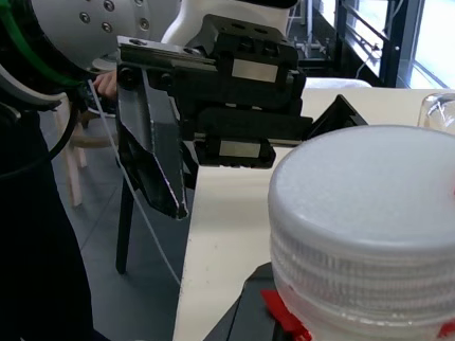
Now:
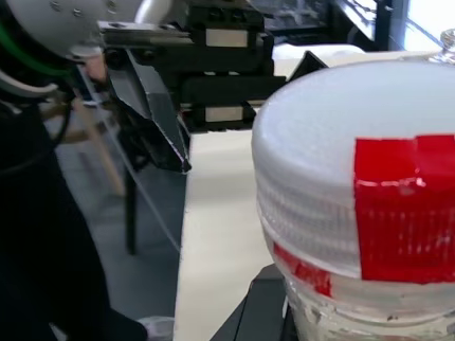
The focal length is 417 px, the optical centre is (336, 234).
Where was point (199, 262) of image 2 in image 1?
[202, 294]
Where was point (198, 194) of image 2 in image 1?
[204, 220]
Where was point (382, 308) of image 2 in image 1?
moved
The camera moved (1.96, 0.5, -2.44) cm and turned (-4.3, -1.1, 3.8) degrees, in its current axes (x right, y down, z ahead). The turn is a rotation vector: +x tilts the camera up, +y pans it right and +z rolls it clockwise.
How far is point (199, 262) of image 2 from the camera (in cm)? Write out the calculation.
In image 1: (202, 294)
Lens distortion: small
Corrected for the turn = (202, 294) rotated by (4.3, 1.1, -3.8) degrees = (215, 270)
Shift in x = 215 - 199 = 16 px
Pixels from centre = 215 - 336 = -121 px
Depth = (focal length × move right - pixels from centre × move ahead) / shift = (417 × 1.96 - (-121) × (-2.44)) / 16 = (817.32 - 295.24) / 16 = 522.08 / 16 = 32.6 cm
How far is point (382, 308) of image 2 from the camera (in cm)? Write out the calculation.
In image 1: it moved, so can't triangulate
Estimated depth ≈ 5.7 cm
